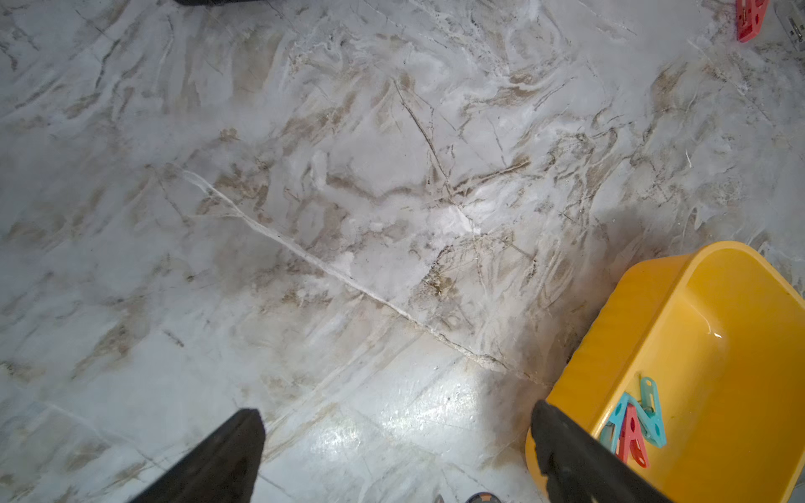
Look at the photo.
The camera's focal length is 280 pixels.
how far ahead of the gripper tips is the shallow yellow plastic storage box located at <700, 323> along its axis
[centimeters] 15.9
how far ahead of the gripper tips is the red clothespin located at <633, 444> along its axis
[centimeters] 9.1
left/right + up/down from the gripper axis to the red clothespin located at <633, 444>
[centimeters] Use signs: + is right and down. 20.8, 16.2
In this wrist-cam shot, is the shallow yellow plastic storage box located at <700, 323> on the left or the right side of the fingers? right
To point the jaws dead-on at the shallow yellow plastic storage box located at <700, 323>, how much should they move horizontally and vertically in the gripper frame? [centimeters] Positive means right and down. 29.7, 9.0
